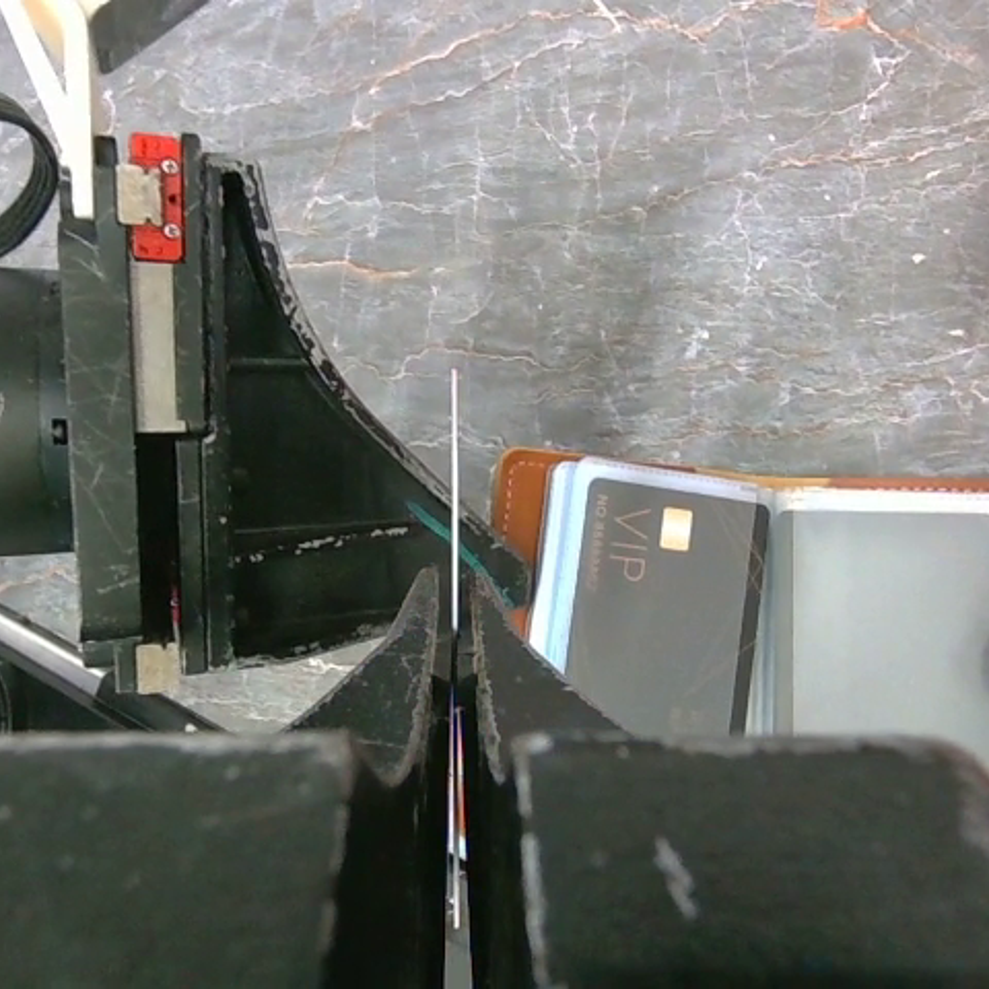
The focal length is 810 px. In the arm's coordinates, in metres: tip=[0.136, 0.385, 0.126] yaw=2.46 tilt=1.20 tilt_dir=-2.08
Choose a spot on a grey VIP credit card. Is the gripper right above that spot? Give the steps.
Grey VIP credit card: at (668, 582)
Where the gripper would land: (562, 630)
Error right in the image ≈ 0.026 m
Error up in the image ≈ 0.013 m
Image right, in the arm's axes = (cos(yaw), sin(yaw)) = (cos(2.46), sin(2.46)) = (-0.777, 0.630)
Image up, in the arm's axes = (-sin(yaw), cos(yaw)) = (-0.630, -0.777)
Move = error right * image right + error up * image up = 0.026 * (-0.777, 0.630) + 0.013 * (-0.630, -0.777) = (-0.028, 0.006) m
Goal = tip + move = (0.136, 0.385) + (-0.028, 0.006) = (0.108, 0.391) m
Distance to move = sqrt((-0.028)^2 + 0.006^2) = 0.029 m
Lined up (within 0.02 m)? 0.029 >= 0.02, so no
